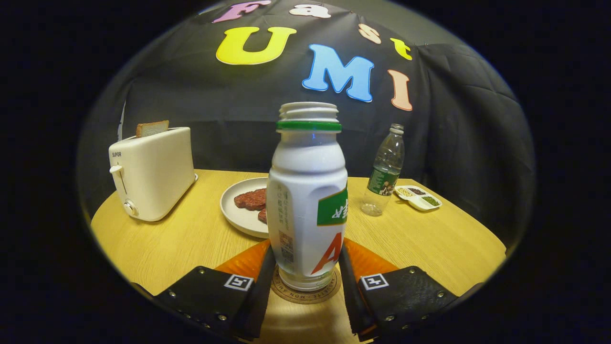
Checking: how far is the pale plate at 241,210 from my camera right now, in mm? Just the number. 261
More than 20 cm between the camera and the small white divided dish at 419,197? yes
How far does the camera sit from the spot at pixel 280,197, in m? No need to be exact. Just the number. 0.09
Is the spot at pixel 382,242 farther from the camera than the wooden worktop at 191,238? yes
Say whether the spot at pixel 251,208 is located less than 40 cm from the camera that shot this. yes
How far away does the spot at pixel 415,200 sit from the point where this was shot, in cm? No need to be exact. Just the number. 38
